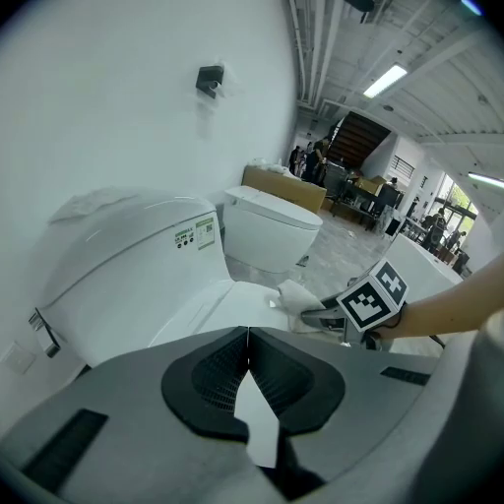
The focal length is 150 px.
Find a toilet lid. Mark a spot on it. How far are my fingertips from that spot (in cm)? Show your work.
Where the fingertips would meet: pixel (257, 319), depth ≈ 11.0 cm
Toilet lid: pixel (251, 200), depth ≈ 92.7 cm
Ahead = object depth - fingertip depth = 92.7 - 11.0 = 81.7 cm
Right of the fingertips ≈ 1.6 cm
Down from the fingertips ≈ -37.9 cm
Straight-line distance = √(ahead² + right² + down²) = √(81.7² + 1.6² + (-37.9)²) = 90.1 cm
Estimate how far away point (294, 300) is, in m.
0.296
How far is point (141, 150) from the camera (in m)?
0.388
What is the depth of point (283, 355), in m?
0.068
